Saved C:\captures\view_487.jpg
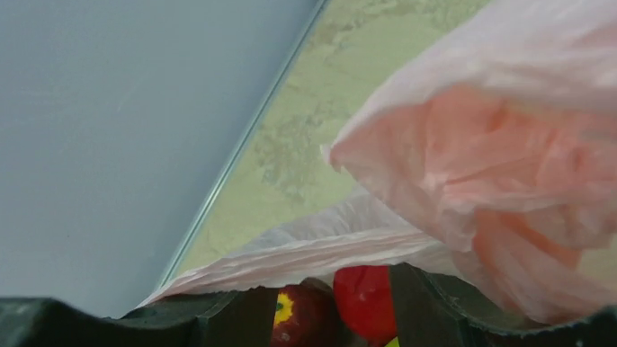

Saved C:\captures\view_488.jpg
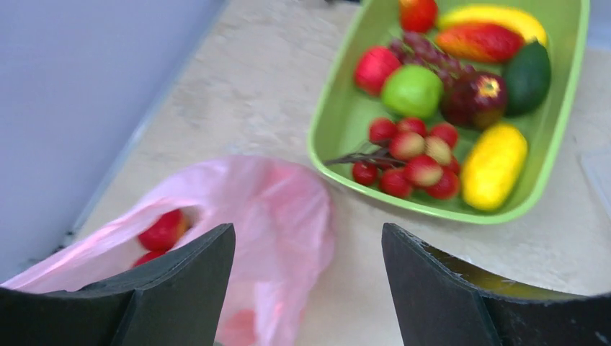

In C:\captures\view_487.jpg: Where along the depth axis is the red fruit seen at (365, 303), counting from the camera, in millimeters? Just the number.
261
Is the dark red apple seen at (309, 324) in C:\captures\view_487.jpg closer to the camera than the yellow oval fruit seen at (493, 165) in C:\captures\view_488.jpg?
yes
